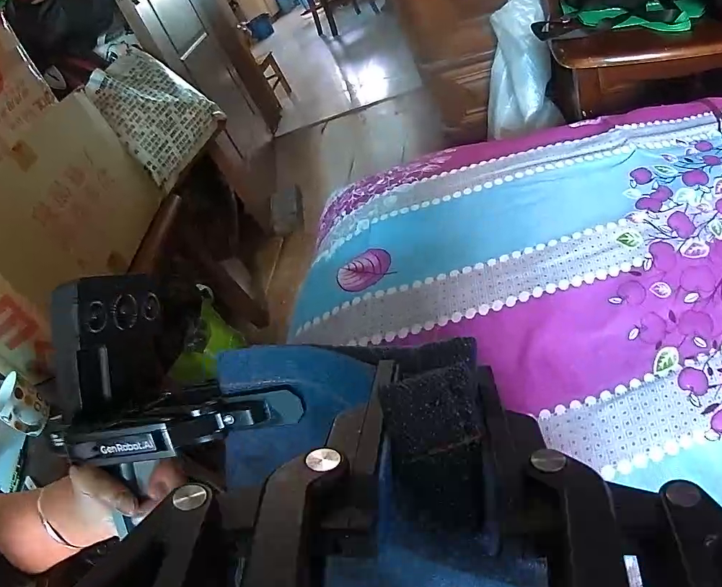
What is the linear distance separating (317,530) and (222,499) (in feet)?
0.06

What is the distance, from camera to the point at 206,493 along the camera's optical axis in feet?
0.24

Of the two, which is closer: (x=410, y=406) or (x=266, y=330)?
(x=410, y=406)

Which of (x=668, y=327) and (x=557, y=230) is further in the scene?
(x=557, y=230)

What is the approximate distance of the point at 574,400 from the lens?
0.645ft

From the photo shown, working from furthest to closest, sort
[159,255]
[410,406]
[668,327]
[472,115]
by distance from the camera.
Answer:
[472,115]
[159,255]
[668,327]
[410,406]

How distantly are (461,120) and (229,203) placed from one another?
2.759 feet

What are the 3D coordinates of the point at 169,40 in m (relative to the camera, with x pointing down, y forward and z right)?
(-0.812, 1.215, -0.677)

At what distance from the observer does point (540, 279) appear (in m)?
0.24

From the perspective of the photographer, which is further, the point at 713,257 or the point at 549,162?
the point at 549,162

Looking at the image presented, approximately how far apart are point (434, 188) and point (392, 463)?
0.28m

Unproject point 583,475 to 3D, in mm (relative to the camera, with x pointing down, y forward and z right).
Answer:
(34, 68, 39)

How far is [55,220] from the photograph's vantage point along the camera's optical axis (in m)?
0.67

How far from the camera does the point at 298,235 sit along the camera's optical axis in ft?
5.17

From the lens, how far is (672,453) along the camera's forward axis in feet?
0.52

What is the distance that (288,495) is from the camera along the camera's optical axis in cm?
7.2

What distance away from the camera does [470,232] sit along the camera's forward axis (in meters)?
0.29

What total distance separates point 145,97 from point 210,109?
19.8 centimetres

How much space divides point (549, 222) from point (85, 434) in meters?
0.29

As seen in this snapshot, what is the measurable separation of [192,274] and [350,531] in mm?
1142

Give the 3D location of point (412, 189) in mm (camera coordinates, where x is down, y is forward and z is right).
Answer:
(-83, 349, 40)

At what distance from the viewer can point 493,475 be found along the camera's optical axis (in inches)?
2.99

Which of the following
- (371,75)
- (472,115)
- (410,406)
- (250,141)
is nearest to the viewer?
(410,406)
